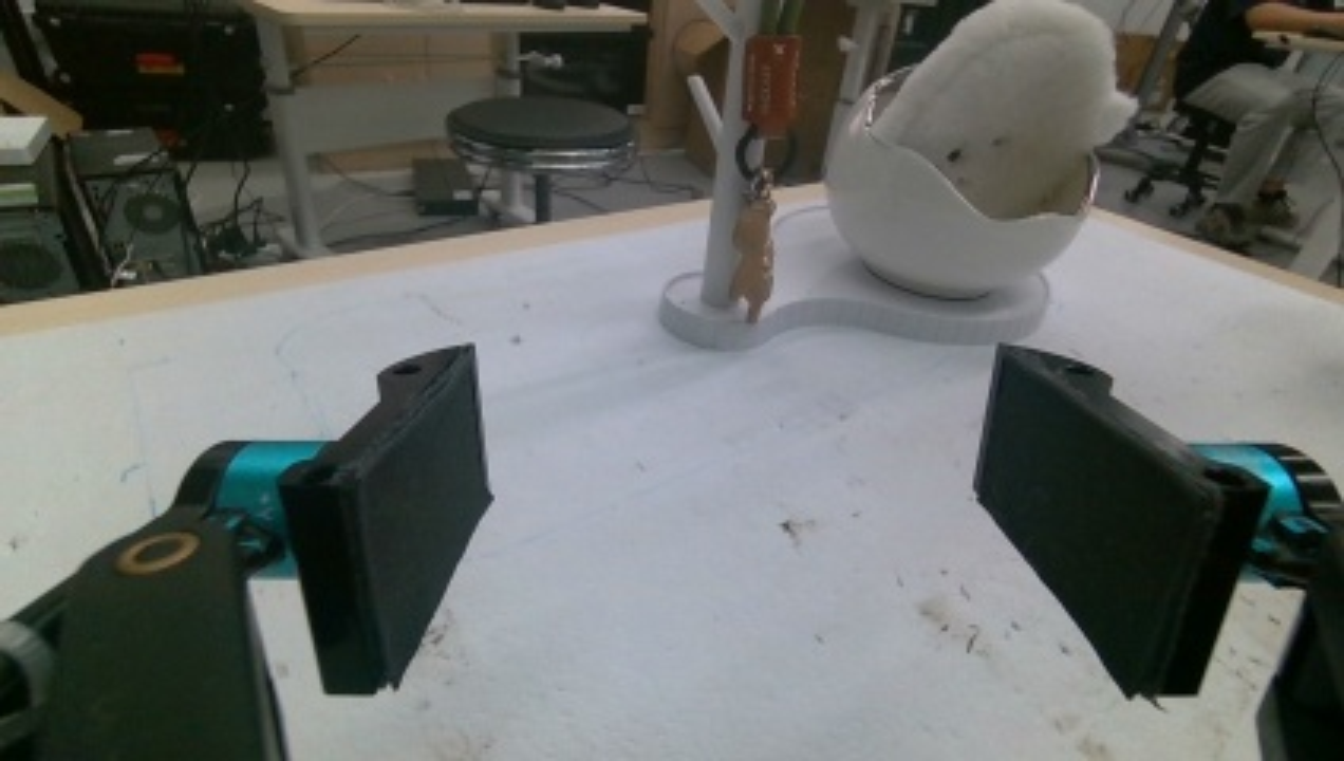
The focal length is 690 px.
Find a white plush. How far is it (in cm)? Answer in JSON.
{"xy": [1006, 106], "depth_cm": 32.4}
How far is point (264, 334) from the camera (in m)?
0.299
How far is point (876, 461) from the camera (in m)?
0.268
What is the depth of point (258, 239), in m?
1.783
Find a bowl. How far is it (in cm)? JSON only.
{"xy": [946, 252], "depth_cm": 33.5}
